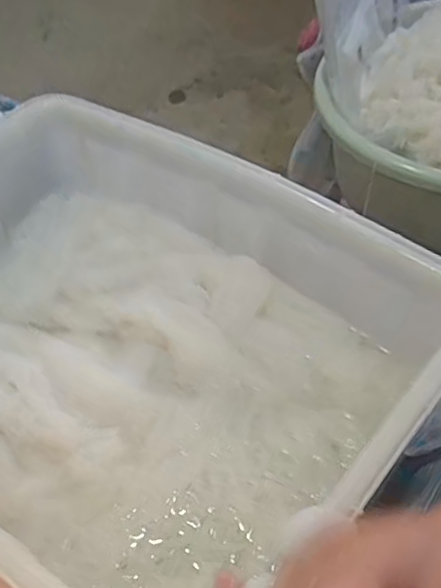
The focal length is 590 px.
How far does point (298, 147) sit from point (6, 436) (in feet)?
2.339

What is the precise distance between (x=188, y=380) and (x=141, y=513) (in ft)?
0.555

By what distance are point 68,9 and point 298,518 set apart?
1768mm

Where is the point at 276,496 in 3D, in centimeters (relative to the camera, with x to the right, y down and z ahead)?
(5.7, 20.6, 56.5)

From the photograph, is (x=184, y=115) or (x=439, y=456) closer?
(x=439, y=456)

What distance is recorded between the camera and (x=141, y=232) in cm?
84.6

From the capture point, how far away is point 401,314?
647 mm

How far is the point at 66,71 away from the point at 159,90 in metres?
0.261

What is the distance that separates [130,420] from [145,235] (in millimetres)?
304

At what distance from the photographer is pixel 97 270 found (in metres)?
0.799

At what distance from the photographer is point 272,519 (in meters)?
0.543

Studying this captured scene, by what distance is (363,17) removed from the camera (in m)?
1.008

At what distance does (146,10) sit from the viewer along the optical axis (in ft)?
6.431

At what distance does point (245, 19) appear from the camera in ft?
6.626

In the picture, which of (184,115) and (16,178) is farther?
(184,115)

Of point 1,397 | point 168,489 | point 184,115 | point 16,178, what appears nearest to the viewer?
point 168,489

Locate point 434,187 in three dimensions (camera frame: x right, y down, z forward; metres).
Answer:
(0.266, -0.117, 0.805)

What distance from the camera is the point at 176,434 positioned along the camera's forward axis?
609 mm

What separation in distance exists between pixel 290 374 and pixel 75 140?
468 millimetres

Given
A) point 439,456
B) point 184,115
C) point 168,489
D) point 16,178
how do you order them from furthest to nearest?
point 184,115
point 16,178
point 168,489
point 439,456

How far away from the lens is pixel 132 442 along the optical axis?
59.9 cm

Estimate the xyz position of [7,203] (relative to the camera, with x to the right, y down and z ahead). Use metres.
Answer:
(-0.298, -0.114, 0.859)

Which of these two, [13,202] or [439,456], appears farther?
[13,202]
